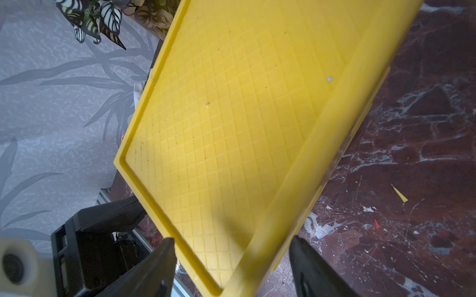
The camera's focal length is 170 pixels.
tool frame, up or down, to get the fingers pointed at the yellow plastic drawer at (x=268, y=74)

Up.

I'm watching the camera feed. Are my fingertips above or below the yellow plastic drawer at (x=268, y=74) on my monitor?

Below.

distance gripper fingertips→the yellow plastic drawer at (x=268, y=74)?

Around 4.0 in.

